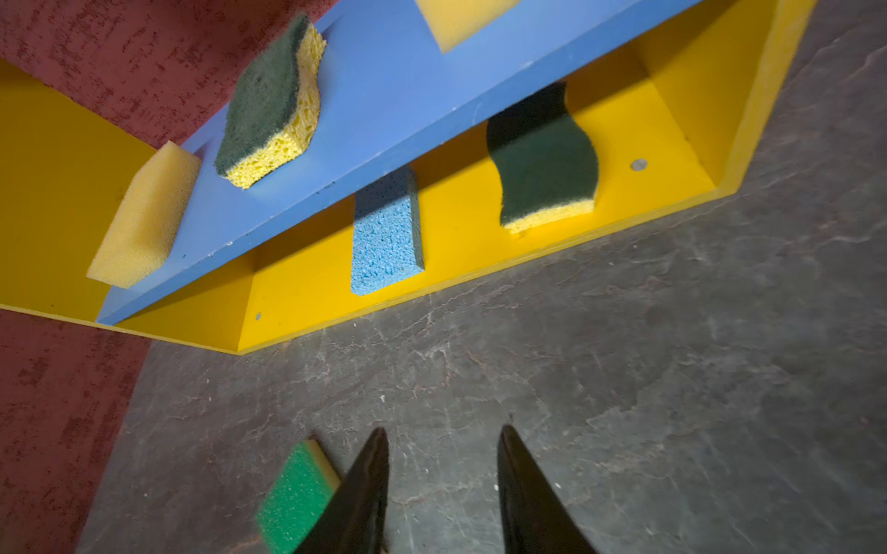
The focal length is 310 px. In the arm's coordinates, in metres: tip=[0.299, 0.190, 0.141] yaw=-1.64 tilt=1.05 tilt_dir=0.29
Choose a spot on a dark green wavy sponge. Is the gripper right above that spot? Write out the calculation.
Dark green wavy sponge: pixel (543, 163)
Where the gripper would land: (550, 447)
Offset right in the image ~ 0.032 m (measured parallel to the ground, though from here the point appears left of the landing spot)
Offset up in the image ~ 0.173 m
Image right, in the arm's axes = (cos(yaw), sin(yaw)) = (cos(-1.64), sin(-1.64)) = (-0.069, -0.998)
Image up, in the arm's axes = (-sin(yaw), cos(yaw)) = (0.998, -0.069)
Move = offset right * image right + offset up * image up = 0.032 * (-0.069, -0.998) + 0.173 * (0.998, -0.069) = (0.170, -0.044) m
Goal = tip + move = (0.299, 0.190) + (0.170, -0.044) = (0.469, 0.146) m
Length of the move = sqrt(0.170**2 + (-0.044)**2) = 0.176 m
Lined up (within 0.02 m)? 0.176 >= 0.02, so no
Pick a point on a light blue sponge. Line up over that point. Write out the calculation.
Light blue sponge: pixel (383, 240)
Where the gripper would land: (550, 447)
Offset right in the image ~ -0.124 m
Offset up in the image ~ 0.166 m
Image right, in the arm's axes = (cos(yaw), sin(yaw)) = (cos(-1.64), sin(-1.64)) = (-0.069, -0.998)
Image up, in the arm's axes = (-sin(yaw), cos(yaw)) = (0.998, -0.069)
Move = offset right * image right + offset up * image up = -0.124 * (-0.069, -0.998) + 0.166 * (0.998, -0.069) = (0.174, 0.112) m
Goal = tip + move = (0.299, 0.190) + (0.174, 0.112) = (0.473, 0.302) m
Length of the move = sqrt(0.174**2 + 0.112**2) = 0.207 m
Lined up already (within 0.02 m)? 0.207 >= 0.02, so no
